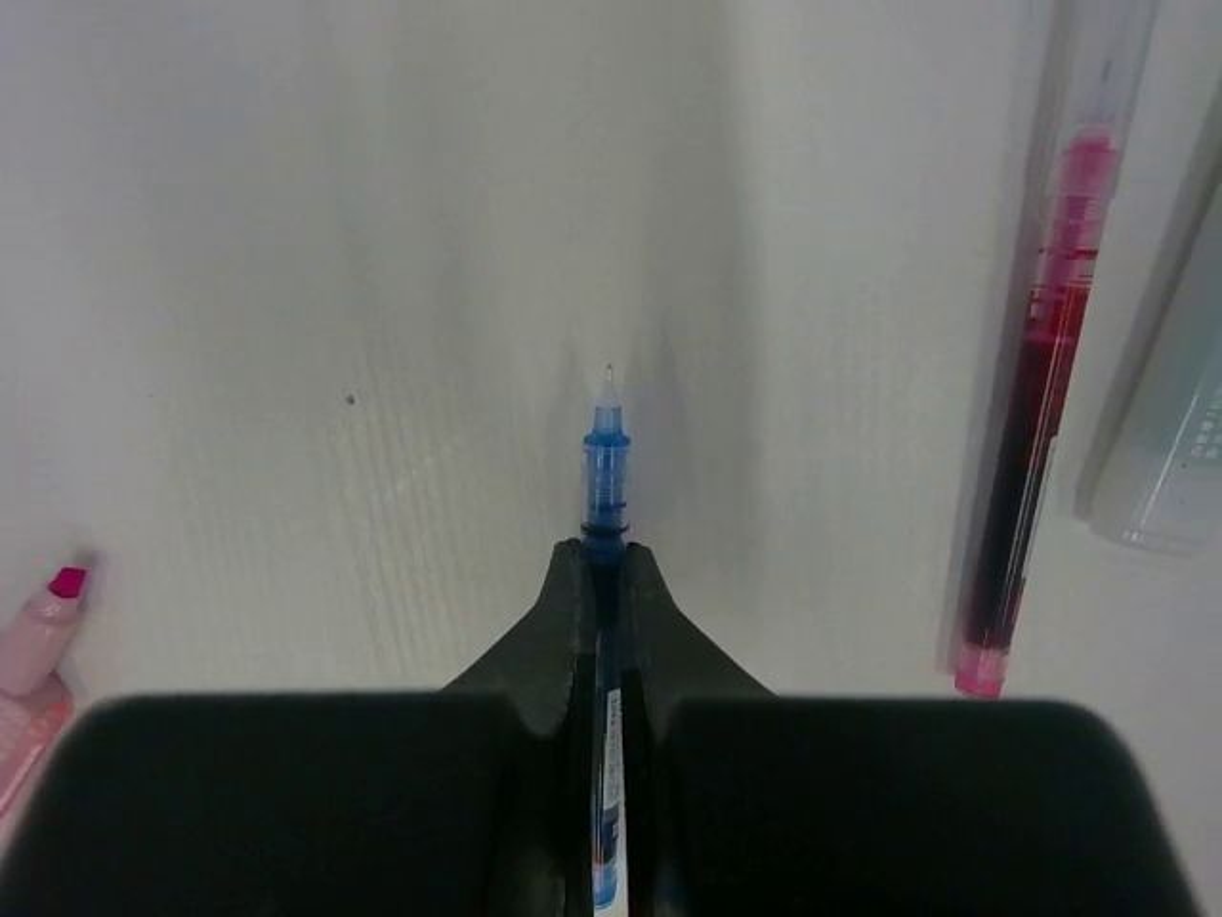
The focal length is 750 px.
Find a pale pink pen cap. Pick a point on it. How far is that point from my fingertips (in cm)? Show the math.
Where the fingertips would meet: pixel (609, 564), depth ≈ 14.9 cm
Pale pink pen cap: pixel (41, 631), depth ≈ 15.7 cm
Ahead = object depth - fingertip depth = 15.7 - 14.9 = 0.8 cm
Right of the fingertips ≈ -12.1 cm
Down from the fingertips ≈ 1.6 cm
Total distance = sqrt(ahead^2 + right^2 + down^2) = sqrt(0.8^2 + (-12.1)^2 + 1.6^2) = 12.2 cm
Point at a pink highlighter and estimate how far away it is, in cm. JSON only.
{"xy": [35, 702], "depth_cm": 16.2}
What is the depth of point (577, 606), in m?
0.11
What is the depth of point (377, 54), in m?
0.14
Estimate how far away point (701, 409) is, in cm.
15.1
